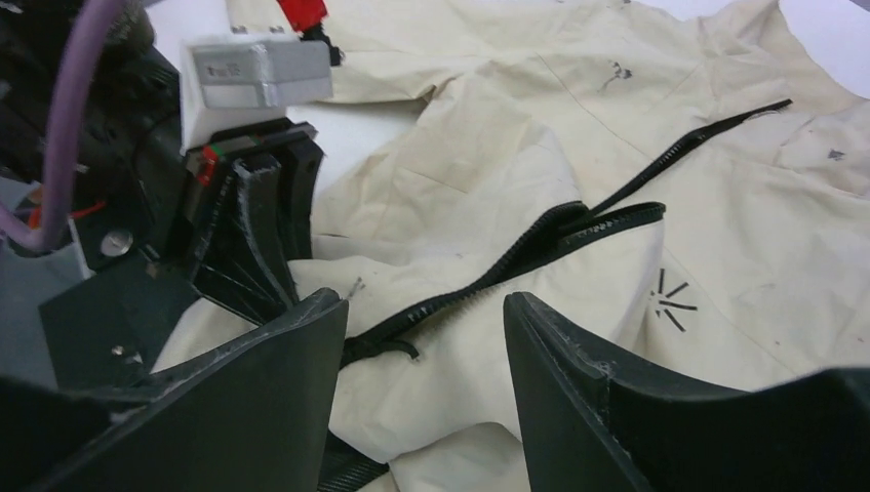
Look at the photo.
Tell me whether the zipper at (542, 241) sits left of the fingers. -> No
How much does the wrist need to advance for the fingertips to be even with the zipper at (542, 241)? [meters] A rough figure will do. -> 0.09 metres
